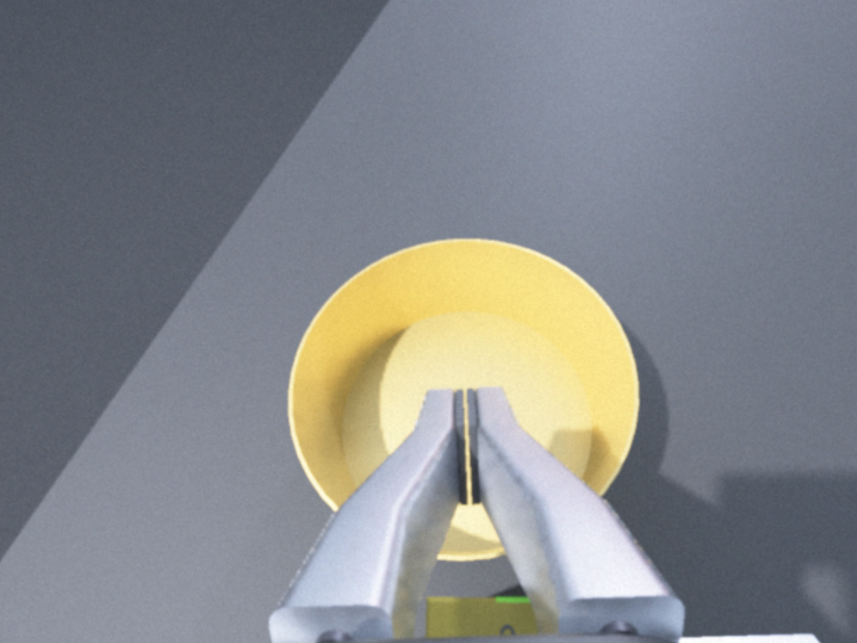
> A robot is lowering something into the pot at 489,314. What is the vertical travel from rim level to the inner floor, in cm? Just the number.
4.7
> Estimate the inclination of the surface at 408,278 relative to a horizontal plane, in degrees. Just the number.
82
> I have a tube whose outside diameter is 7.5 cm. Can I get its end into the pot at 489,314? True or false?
true
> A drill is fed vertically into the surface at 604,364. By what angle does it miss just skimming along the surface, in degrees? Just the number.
8
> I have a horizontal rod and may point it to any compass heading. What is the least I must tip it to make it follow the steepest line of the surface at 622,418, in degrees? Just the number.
82
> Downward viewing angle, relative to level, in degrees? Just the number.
57
